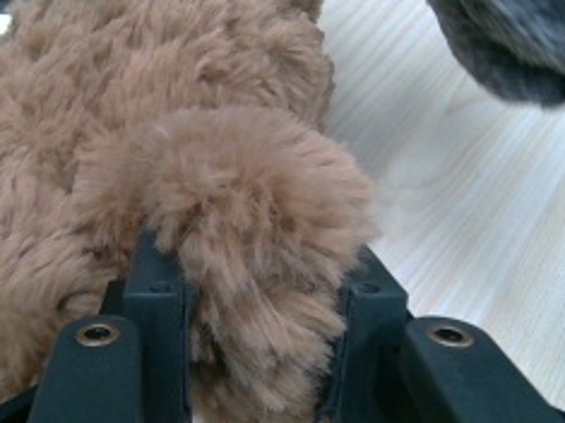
Pixel (x=248, y=359) lies at roughly 8.3 cm from the camera.
The camera sees the cloth at (x=508, y=13) at a depth of 19.2 cm.
Pixel (x=131, y=191) has a depth from the camera of 10.3 cm.
Seen from the camera, of pixel (x=49, y=224) and pixel (x=359, y=102) the further one is pixel (x=359, y=102).
From the viewpoint of this photo, pixel (x=496, y=78) is 22.8 cm away.
Along the camera's viewing axis, pixel (x=407, y=159) is 29.9 cm out.
The camera sees pixel (x=417, y=279) at a depth of 26.0 cm.
